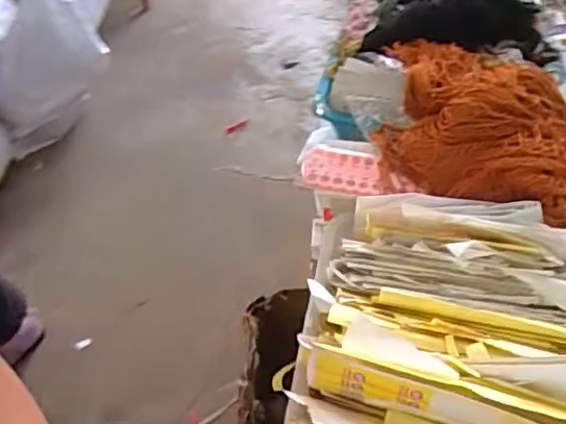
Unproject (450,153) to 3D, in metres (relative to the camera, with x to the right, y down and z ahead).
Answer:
(0.190, -0.066, 0.691)

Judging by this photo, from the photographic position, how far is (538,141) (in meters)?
0.684

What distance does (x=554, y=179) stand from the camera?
643 mm

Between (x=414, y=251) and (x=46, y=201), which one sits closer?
(x=414, y=251)

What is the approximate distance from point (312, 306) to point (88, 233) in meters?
1.417

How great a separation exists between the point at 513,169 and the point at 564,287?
13.4 centimetres

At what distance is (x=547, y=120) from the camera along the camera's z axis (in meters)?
0.707

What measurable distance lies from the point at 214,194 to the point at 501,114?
4.294 feet

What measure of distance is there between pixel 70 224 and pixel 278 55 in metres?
0.916

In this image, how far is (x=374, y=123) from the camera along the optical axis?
805 mm

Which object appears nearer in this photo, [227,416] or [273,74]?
[227,416]

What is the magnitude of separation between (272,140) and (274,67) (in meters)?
0.407

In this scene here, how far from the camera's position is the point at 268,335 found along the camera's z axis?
107.9 cm

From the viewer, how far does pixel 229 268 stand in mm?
1817

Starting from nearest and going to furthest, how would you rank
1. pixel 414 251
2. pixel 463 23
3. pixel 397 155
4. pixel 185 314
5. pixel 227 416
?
pixel 414 251 → pixel 397 155 → pixel 463 23 → pixel 227 416 → pixel 185 314

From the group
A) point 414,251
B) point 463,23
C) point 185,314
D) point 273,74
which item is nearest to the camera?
point 414,251

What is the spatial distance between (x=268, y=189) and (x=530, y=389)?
54.08 inches

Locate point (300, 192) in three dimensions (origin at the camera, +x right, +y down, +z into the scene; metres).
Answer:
(0.052, -0.058, 1.795)

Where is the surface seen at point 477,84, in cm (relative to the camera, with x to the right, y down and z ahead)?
(23.2, -15.1, 72.6)

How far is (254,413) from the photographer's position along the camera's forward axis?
0.992 meters

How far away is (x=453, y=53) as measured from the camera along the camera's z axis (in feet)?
2.573

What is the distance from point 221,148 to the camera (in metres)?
1.978

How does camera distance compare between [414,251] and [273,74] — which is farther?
[273,74]
